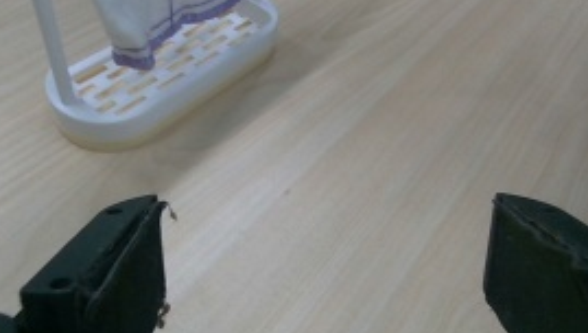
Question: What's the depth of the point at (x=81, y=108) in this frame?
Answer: About 253 mm.

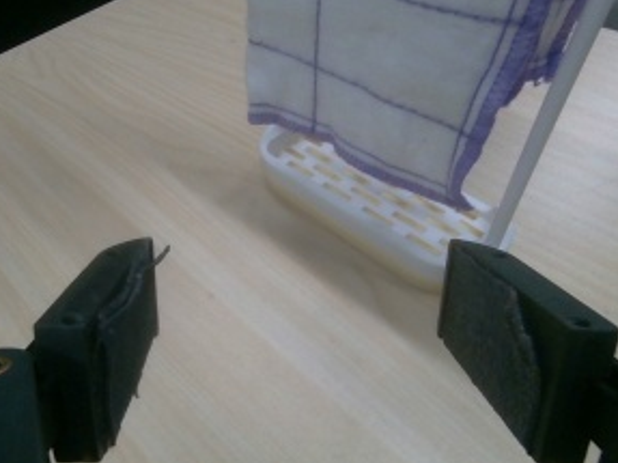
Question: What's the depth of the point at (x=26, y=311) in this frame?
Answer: About 260 mm.

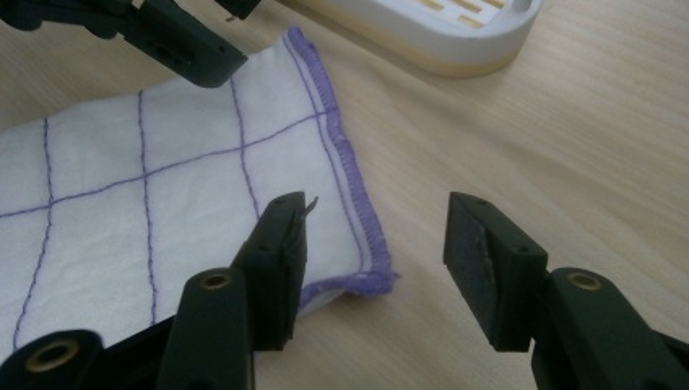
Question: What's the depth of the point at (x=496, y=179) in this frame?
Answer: About 151 mm.

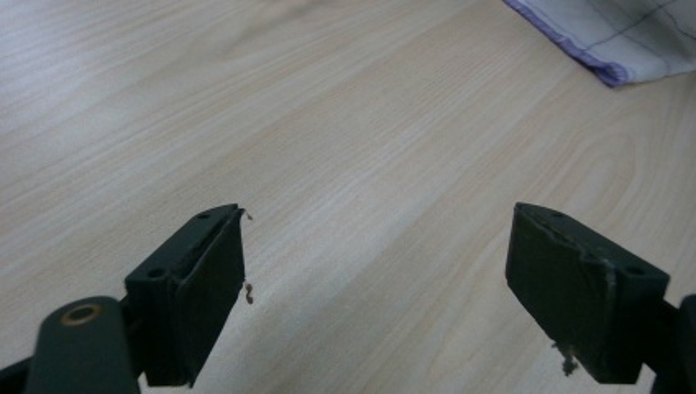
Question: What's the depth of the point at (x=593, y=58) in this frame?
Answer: About 230 mm.

